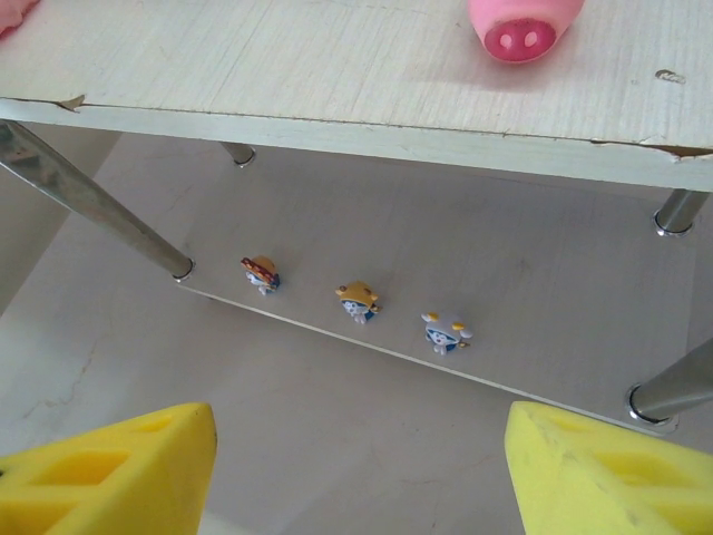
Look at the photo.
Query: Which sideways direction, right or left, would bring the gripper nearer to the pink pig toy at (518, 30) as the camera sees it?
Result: right
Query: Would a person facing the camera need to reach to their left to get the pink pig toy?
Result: yes
